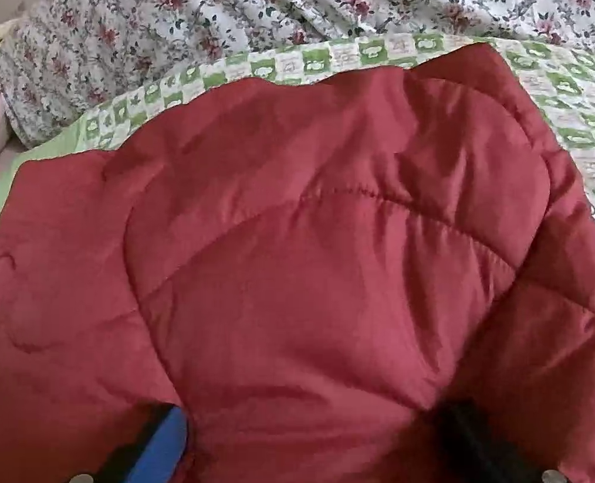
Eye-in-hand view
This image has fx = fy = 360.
Of pixel x=523, y=393 and pixel x=144, y=103, the one farther from the camera is pixel x=144, y=103.
Of pixel x=281, y=63 and pixel x=420, y=407, the one farther from the camera is pixel x=281, y=63.
Of pixel x=501, y=419 and pixel x=515, y=466, the one farther from the camera is pixel x=501, y=419.
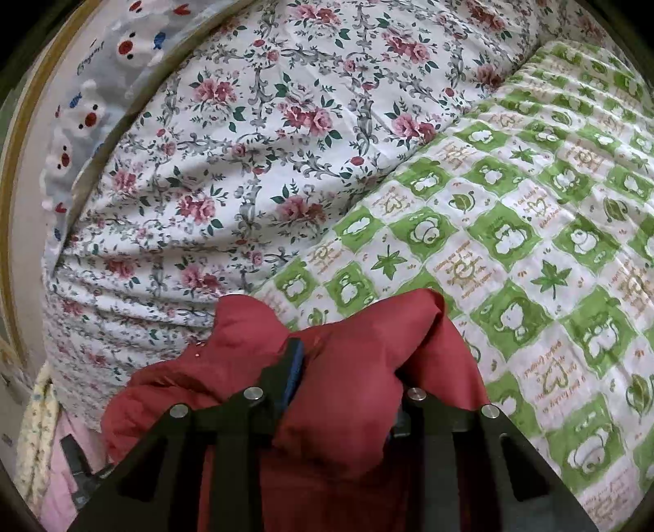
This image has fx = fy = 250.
Of pixel x=436, y=147 and pixel x=249, y=427, the one farther from the camera is pixel x=436, y=147.
Of pixel x=144, y=361 and pixel x=388, y=420, the one farther from the camera is pixel x=144, y=361.
Of pixel x=288, y=249 and pixel x=287, y=138, the one farther from the camera is pixel x=288, y=249.
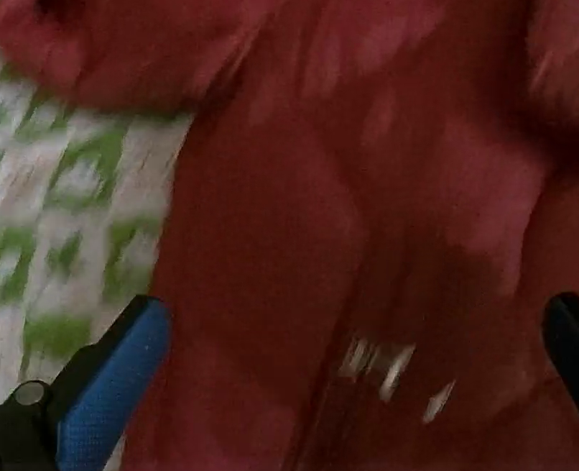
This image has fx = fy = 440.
Of pixel x=202, y=450 and pixel x=454, y=94, the one farther from the camera is pixel x=454, y=94.
Of pixel x=134, y=29 and pixel x=497, y=172, the one farther from the camera is pixel x=134, y=29.
Of pixel x=533, y=418 and pixel x=28, y=175, the one farther from the camera is pixel x=28, y=175.
